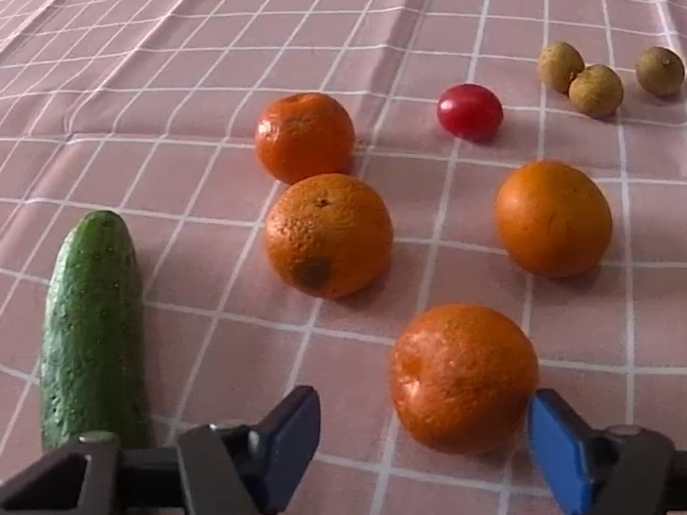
After rotating this photo by 180 degrees, is the red cherry tomato at <472, 113> to the left or right of the cucumber?
Answer:
left
A person stands in front of the camera, facing it. Which of their hands, left or right, is farther from the cucumber?
Answer:
left
